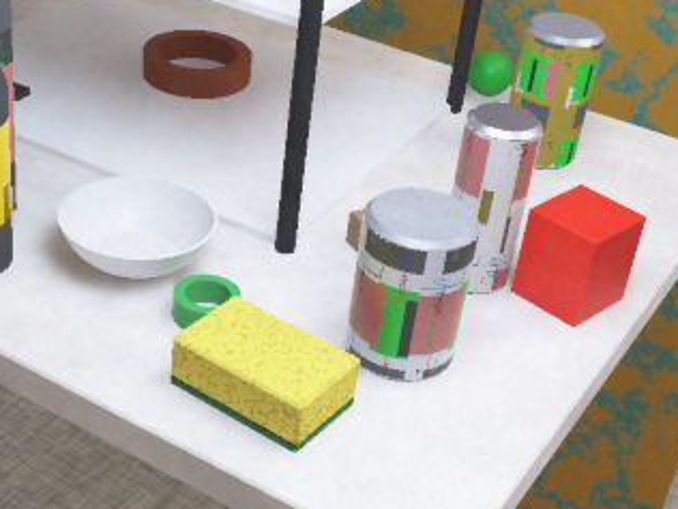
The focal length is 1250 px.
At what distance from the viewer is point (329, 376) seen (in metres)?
0.76

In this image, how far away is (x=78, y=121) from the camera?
107.1cm

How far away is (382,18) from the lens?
4.923 ft

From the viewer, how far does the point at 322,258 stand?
94.5cm

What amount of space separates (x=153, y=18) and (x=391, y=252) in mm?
600

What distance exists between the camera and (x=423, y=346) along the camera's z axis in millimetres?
811

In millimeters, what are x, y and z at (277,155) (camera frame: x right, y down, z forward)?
(-52, -84, 1059)

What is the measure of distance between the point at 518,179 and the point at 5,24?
37.3 centimetres

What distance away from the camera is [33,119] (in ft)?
3.49

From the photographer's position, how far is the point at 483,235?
0.90 meters

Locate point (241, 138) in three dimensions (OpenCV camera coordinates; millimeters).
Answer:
(-84, -100, 1078)

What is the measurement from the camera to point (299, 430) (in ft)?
2.45

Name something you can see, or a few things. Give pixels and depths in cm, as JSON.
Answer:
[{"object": "bowl", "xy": [138, 224], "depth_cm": 94.2}, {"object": "can", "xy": [410, 282], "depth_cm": 78.3}]
